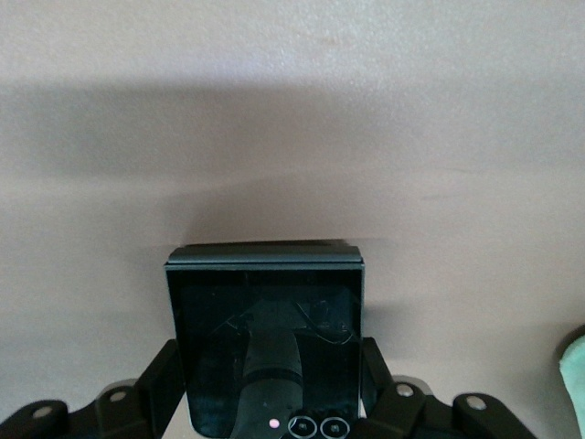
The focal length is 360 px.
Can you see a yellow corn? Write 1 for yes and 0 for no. 0
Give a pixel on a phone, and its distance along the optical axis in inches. <266, 330>, 5.2 in
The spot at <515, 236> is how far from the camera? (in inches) About 5.6 in.
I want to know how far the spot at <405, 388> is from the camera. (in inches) About 4.3 in.
